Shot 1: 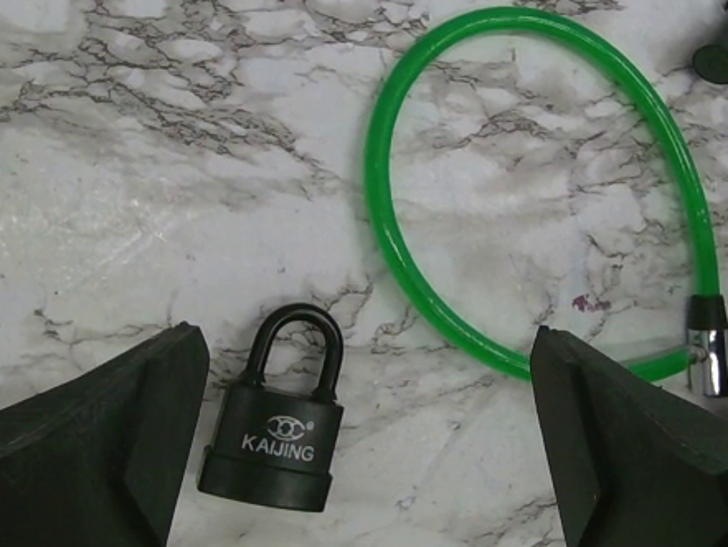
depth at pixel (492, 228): 0.338 m
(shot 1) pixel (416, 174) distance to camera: 0.327 m
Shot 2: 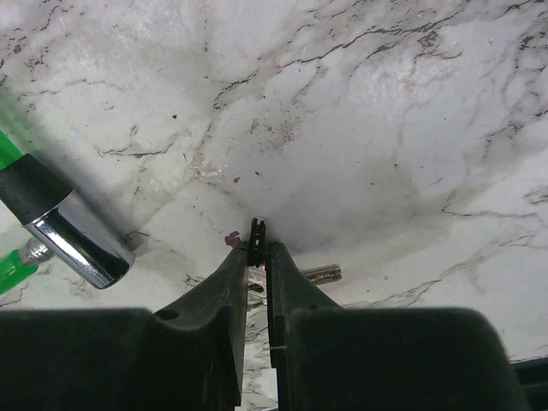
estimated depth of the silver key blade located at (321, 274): 0.157 m
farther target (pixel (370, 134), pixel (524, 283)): Pixel (524, 283)
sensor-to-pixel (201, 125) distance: 0.122 m
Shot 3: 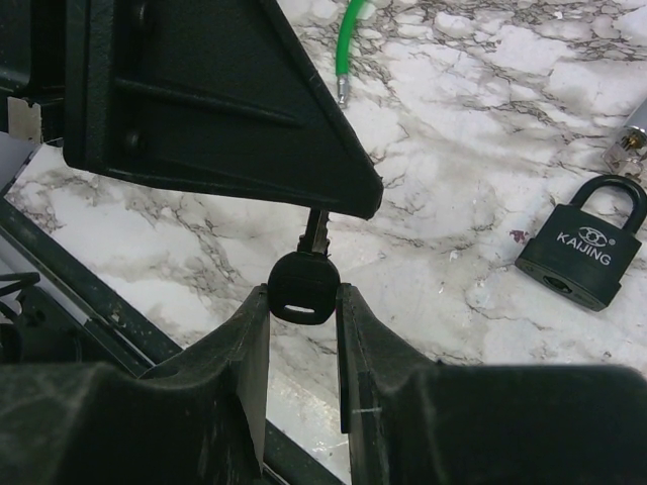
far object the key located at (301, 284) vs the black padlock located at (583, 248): The black padlock
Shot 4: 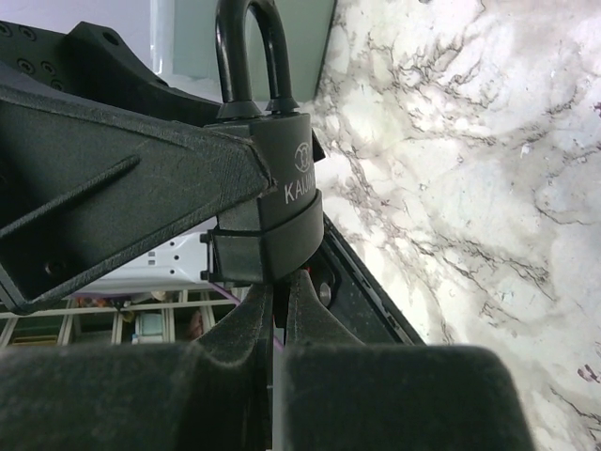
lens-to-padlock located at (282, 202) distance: 0.112 m
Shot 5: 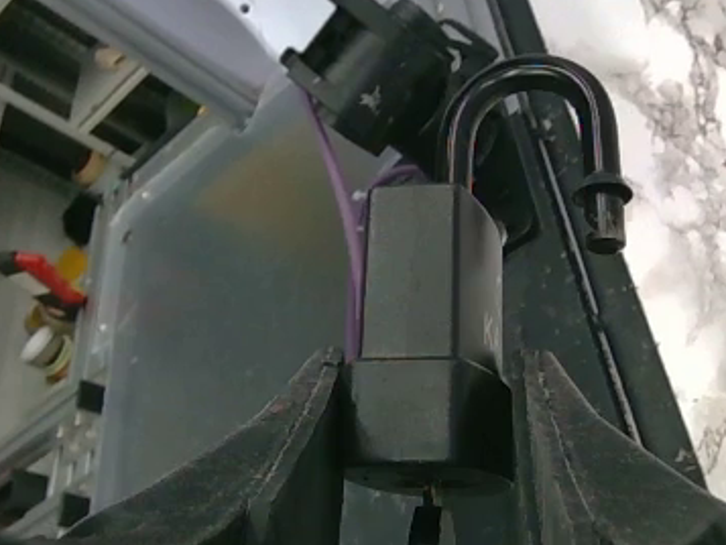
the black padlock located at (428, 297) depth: 0.128 m
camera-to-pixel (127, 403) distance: 0.788 m
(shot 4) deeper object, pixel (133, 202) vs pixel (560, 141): Pixel (560, 141)
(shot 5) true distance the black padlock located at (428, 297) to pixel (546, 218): 0.383 m
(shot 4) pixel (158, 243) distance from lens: 0.105 m
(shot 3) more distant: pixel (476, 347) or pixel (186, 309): Pixel (186, 309)
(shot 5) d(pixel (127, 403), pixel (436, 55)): 0.482 m
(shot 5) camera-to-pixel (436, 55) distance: 0.473 m
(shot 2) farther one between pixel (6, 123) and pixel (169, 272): Pixel (169, 272)
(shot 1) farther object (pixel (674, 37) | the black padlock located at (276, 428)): Pixel (674, 37)
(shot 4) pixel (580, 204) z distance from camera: 0.200 m
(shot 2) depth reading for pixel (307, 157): 0.127 m
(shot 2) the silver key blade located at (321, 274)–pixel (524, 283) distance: 0.097 m
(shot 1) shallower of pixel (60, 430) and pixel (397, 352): Pixel (60, 430)
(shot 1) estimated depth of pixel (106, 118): 0.287 m
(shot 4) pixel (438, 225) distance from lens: 0.302 m
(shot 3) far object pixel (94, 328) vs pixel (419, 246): Pixel (94, 328)
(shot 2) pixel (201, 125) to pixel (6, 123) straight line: 0.074 m
